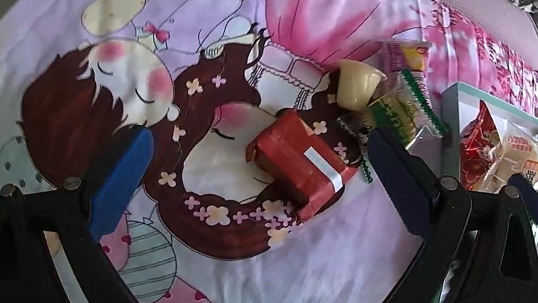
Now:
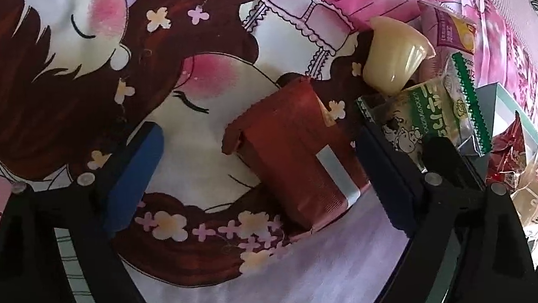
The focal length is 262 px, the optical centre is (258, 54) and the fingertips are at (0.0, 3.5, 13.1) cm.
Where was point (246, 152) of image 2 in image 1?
[262, 161]
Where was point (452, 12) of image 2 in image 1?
[405, 41]
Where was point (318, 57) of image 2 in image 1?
[301, 95]
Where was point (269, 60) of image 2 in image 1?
[268, 102]
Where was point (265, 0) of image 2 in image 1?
[260, 64]
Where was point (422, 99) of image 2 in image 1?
[381, 109]
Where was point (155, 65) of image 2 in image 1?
[197, 115]
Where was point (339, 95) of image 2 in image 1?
[320, 117]
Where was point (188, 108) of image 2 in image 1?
[222, 138]
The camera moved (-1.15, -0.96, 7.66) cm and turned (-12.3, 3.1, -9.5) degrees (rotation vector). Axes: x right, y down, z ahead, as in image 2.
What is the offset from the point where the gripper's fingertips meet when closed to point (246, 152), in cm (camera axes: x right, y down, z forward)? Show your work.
Match in image 1: (262, 161)
Lens distortion: small
With the camera's turn undone = (262, 161) rotated by (12.3, -3.1, 9.5) degrees = (236, 98)
Disparity in y = 98 − 152 = -54 px
Pixels from centre = 98 − 54 = 44 px
Depth = (focal length × move down − pixels from centre × move ahead) / disparity = (262 × (-0.96) − 44 × 7.66) / (-54) = (-251.52 − 337.04) / (-54) = -588.56 / (-54) = 10.9 cm
Right of the camera ≈ -0.5 cm
Down from the camera ≈ 4.3 cm
Offset = (right, down, depth) − fingertips = (-0.5, 4.3, 10.9) − (0.0, 3.5, 13.1) = (-0.5, 0.8, -2.2) cm
Would the fingertips close on that exact spot? yes
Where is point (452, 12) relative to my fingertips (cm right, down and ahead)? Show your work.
Match in image 1: (405, 41)
Lens distortion: too large to triangulate
Estimated depth ≈ 16.0 cm
Right of the camera ≈ 15.0 cm
Down from the camera ≈ -3.3 cm
Offset = (right, down, depth) − fingertips = (15.0, -3.3, 16.0) − (0.0, 3.5, 13.1) = (15.0, -6.8, 2.9) cm
Would the fingertips close on that exact spot? no
